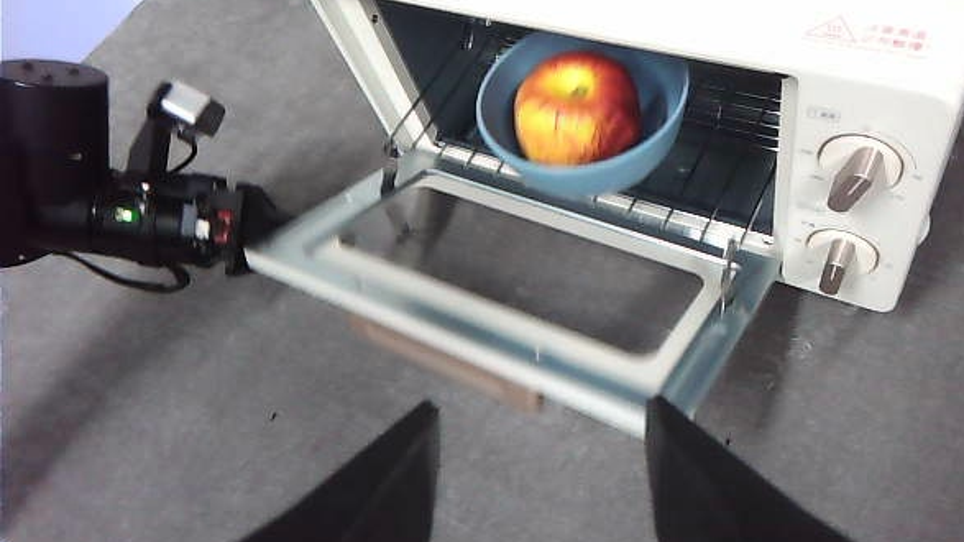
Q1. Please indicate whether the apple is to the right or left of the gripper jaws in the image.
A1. Right.

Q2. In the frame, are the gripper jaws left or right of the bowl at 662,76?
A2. Left.

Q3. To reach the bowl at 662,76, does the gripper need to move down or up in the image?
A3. Up.

